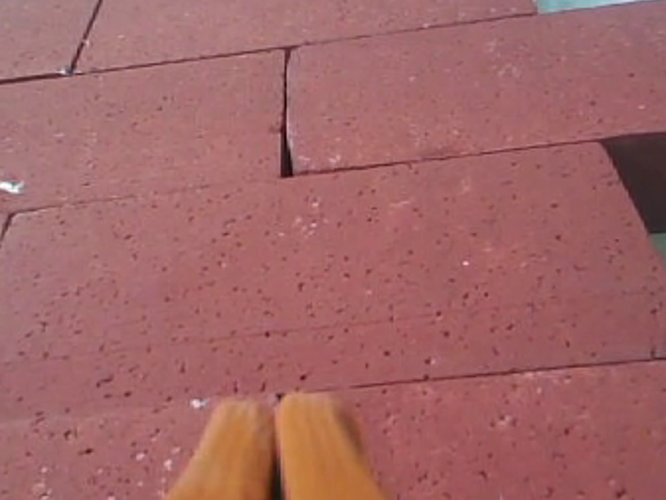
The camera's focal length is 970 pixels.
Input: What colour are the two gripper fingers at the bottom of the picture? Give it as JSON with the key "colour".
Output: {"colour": "orange"}
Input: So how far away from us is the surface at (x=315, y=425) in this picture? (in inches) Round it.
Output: 4
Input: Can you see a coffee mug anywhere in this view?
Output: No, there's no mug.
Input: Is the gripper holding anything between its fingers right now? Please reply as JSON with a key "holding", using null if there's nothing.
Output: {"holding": null}
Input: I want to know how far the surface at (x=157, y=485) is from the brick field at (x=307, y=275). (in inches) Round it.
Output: 4
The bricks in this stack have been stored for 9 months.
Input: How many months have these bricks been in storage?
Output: The bricks have been stored for 9 months.
